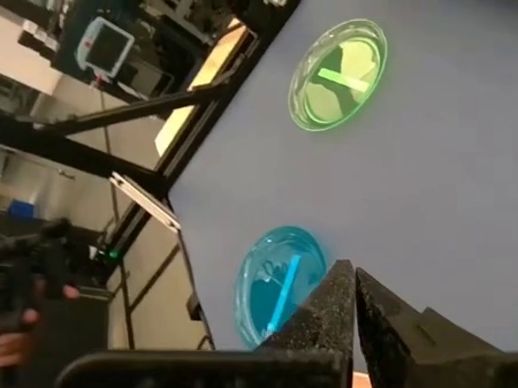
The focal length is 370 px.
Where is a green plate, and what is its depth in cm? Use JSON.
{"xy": [339, 73], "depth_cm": 49.0}
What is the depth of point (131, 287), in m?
2.529
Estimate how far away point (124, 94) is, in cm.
247.2
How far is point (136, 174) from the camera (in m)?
0.678
